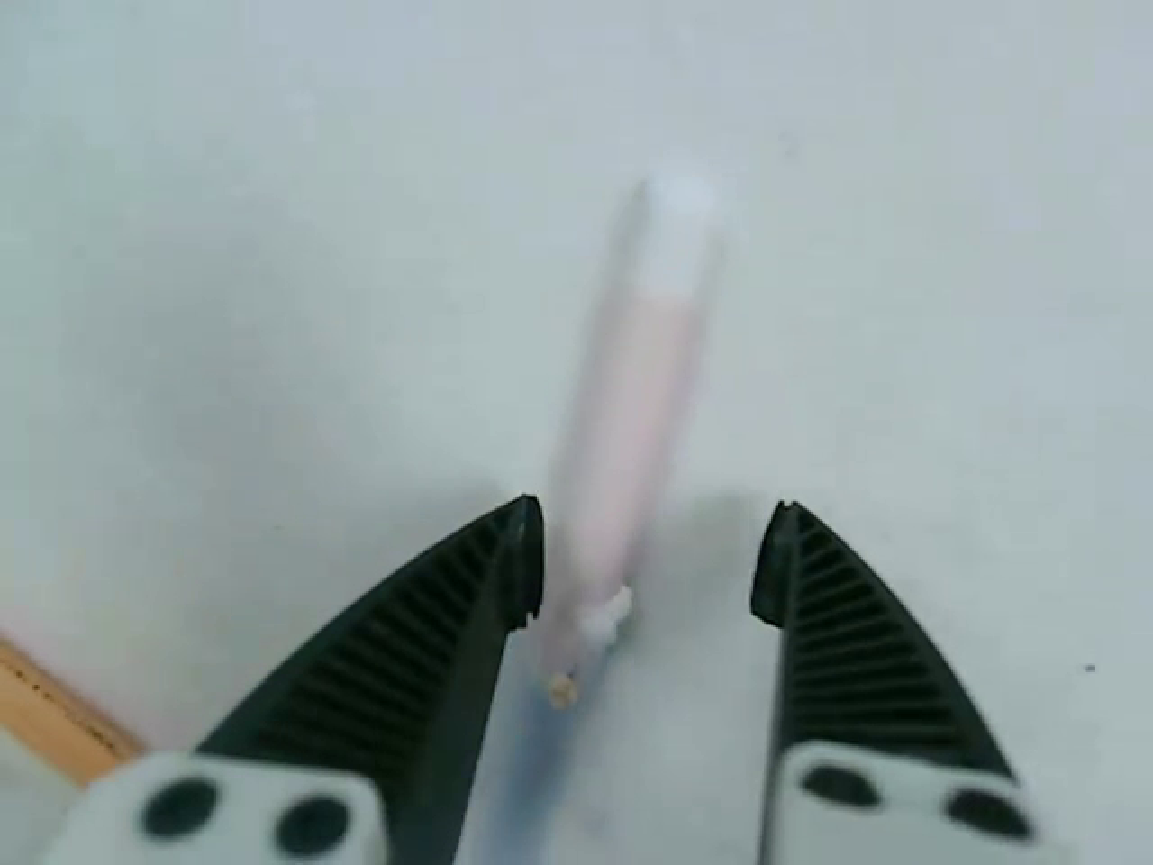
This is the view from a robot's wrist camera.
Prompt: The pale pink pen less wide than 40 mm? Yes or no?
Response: Yes.

